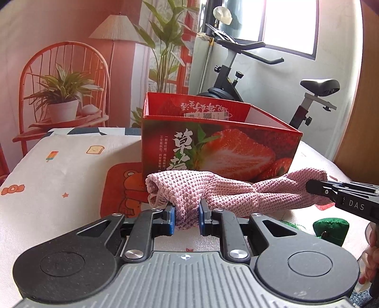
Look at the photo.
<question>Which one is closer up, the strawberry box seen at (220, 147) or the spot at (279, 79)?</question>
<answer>strawberry box seen at (220, 147)</answer>
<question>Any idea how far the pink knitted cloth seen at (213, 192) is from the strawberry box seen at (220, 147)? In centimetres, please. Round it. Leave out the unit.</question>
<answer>13</answer>
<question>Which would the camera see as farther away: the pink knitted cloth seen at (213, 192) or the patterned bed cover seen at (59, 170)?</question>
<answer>patterned bed cover</answer>
